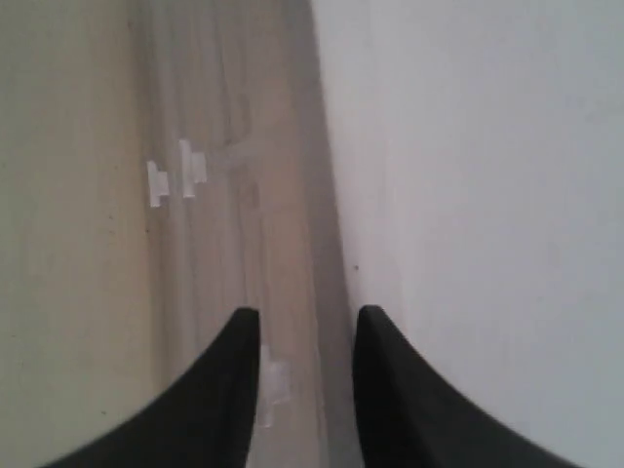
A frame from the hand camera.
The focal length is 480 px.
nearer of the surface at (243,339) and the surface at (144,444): The surface at (144,444)
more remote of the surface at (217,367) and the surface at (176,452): The surface at (217,367)
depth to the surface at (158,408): 2.9 inches
